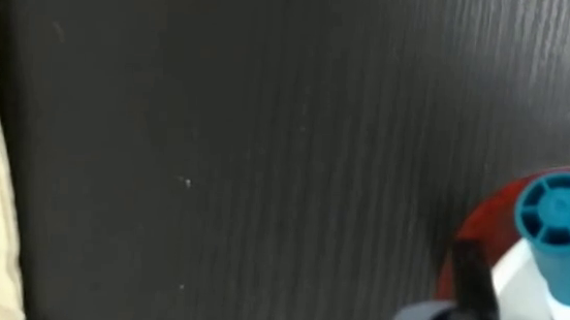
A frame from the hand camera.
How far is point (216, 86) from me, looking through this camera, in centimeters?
About 27.0 centimeters
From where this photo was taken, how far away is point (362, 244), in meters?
About 0.266 meters
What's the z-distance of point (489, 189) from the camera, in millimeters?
About 258 millimeters
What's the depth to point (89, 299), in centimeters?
About 28.2 centimeters
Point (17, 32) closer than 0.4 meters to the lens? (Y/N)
Y
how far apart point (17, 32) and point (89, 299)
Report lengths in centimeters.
About 9.5 centimeters
